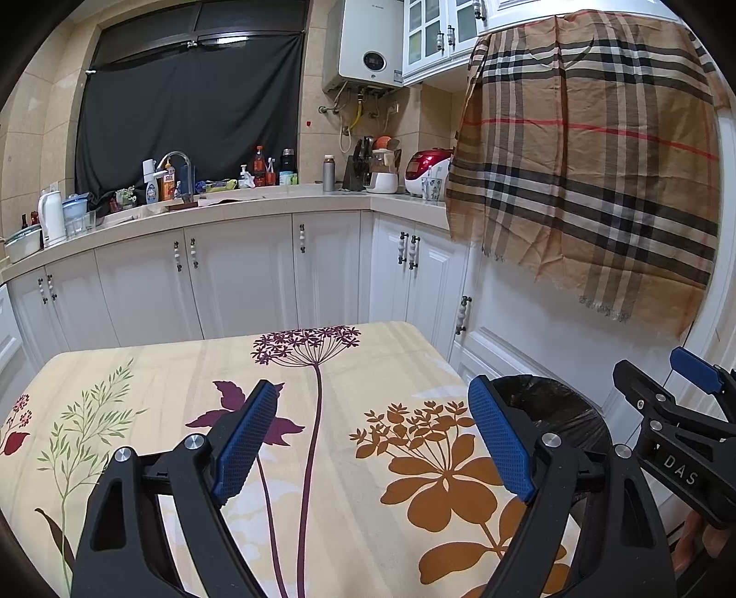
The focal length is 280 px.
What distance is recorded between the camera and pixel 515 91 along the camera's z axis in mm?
395

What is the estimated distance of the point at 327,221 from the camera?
1.101 metres

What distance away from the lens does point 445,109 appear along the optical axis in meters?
1.236

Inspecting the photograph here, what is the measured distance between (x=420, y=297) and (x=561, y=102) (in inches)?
29.48

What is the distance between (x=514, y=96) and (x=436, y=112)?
1041mm

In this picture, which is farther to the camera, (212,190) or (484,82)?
(212,190)

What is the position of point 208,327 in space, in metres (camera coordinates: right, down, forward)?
(-0.692, 0.081, 1.048)

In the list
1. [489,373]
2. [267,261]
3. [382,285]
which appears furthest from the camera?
[382,285]

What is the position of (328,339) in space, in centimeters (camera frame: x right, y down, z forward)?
(-6.7, 4.7, 42.6)

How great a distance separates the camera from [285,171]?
1449mm

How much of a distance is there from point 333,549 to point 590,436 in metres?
0.441

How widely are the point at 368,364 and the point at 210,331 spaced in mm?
967

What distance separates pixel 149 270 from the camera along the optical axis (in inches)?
32.87

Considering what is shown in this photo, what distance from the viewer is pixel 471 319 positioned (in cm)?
75.1

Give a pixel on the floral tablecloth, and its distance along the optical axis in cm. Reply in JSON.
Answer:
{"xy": [161, 396], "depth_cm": 27.7}

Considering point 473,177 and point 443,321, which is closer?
point 473,177

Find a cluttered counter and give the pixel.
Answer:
[221,200]

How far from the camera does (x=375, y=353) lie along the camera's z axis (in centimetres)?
39.9

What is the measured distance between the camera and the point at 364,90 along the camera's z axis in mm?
1266
